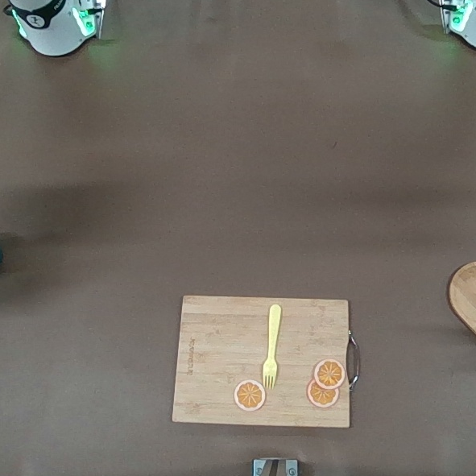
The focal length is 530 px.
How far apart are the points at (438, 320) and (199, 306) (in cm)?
47.5
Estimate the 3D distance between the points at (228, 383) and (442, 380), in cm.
40.8
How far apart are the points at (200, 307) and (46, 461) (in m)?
0.39
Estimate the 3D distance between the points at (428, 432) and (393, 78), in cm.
77.8
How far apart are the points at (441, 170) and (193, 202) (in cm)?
55.0
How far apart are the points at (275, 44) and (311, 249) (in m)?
0.52
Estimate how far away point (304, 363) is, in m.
1.01
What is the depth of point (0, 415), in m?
1.00
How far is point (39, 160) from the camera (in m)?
1.20
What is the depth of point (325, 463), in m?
0.96
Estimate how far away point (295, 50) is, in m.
1.28
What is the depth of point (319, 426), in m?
0.98
